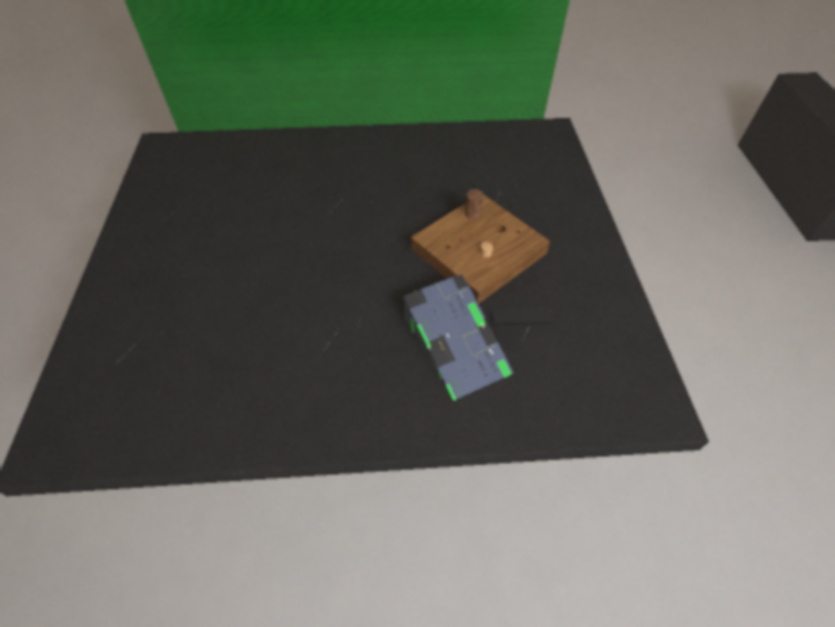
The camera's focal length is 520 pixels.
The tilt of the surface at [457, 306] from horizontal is 19 degrees.
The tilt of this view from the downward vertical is 37 degrees.
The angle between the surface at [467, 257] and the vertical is 90 degrees.
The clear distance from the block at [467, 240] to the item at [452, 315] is 0.3 inches.
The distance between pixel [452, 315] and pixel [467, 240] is 5.6 inches.
